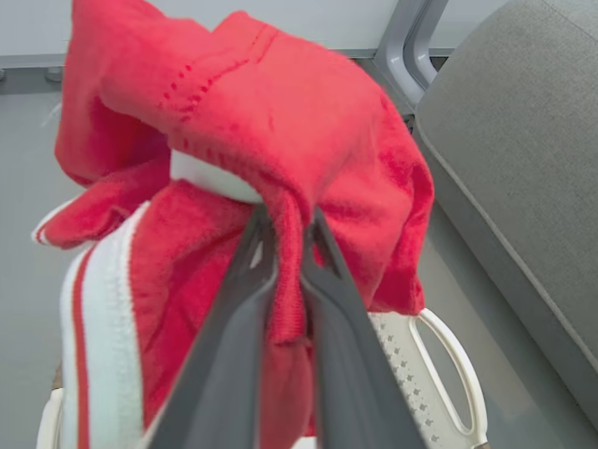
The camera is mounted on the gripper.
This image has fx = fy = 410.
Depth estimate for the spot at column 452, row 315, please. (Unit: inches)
about 22.2 inches
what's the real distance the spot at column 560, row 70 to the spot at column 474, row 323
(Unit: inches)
about 13.0 inches
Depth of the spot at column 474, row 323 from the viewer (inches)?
about 22.4 inches
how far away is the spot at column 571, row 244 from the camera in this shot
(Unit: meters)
about 0.431 meters
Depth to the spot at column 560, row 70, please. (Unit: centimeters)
about 41.5 centimeters
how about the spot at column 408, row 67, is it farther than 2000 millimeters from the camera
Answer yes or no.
no
